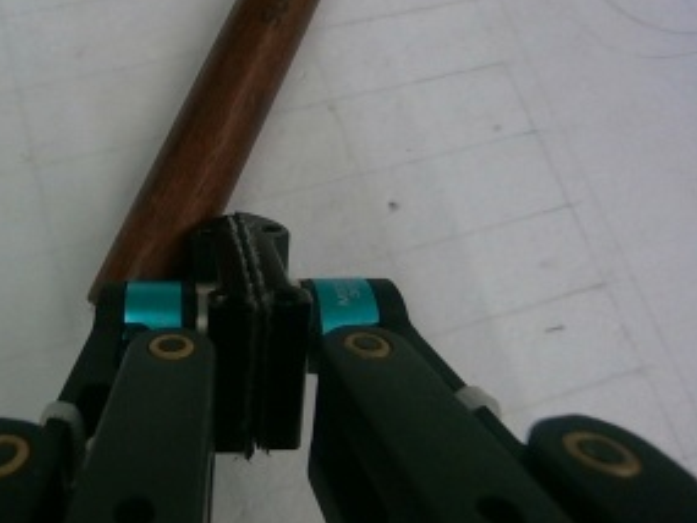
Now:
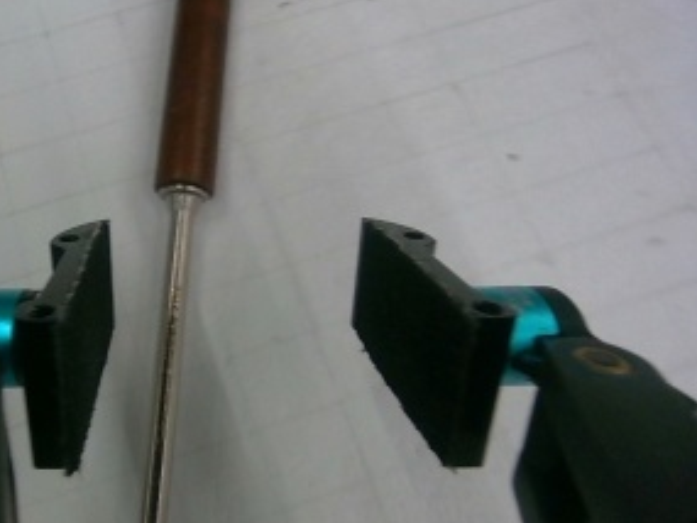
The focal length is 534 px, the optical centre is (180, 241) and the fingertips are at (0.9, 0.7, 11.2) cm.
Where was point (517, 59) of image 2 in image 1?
[413, 76]
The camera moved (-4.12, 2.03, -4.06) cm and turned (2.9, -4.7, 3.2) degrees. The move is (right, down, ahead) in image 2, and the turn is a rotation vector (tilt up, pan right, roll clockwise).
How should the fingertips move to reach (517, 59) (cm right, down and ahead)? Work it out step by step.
In image 1: (413, 76)
Lens distortion: small
With the camera's turn undone = (413, 76) rotated by (-2.9, 4.7, -3.2) degrees = (454, 85)
Shift in x = 454 − 517 = -63 px
Pixels from centre = 454 − 180 = 274 px
Depth = (focal length × move right − pixels from centre × move ahead) / shift = (534 × (-4.12) − 274 × (-4.06)) / (-63) = (-2200.08 − (-1112.44)) / (-63) = -1087.64 / (-63) = 17.3 cm
Right of the camera = (x − centre x) × depth / focal length = (517 − 180) × 17.3 / 534 = 10.9 cm
Down from the camera = (y − centre y) × depth / focal length = (59 − 241) × 17.3 / 534 = -5.9 cm
Offset = (right, down, depth) − fingertips = (10.9, -5.9, 17.3) − (0.9, 0.7, 11.2) = (10.0, -6.6, 6.1) cm
Would the fingertips close on that exact spot? no
